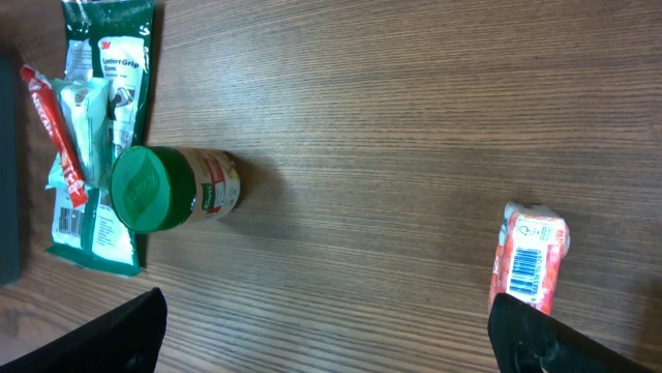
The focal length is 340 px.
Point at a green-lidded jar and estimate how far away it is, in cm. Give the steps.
Pixel: (173, 187)
Endpoints: (174, 148), (174, 226)
Size in pixels = 226 − 148 = 78 px
Physical size ≈ 5.8 cm
Distance from the camera = focal length × physical size / size in pixels = 340 × 5.8 / 78 = 25.3 cm
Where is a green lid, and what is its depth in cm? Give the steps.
Pixel: (152, 179)
Endpoints: (152, 147), (152, 231)
Size in pixels = 231 − 147 = 84 px
Physical size ≈ 6.1 cm
Distance from the camera = focal length × physical size / size in pixels = 340 × 6.1 / 84 = 24.7 cm
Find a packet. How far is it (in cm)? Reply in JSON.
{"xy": [109, 24], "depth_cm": 35.1}
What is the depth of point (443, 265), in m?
0.248
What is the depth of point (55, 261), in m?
0.434
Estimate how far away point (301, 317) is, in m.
0.297
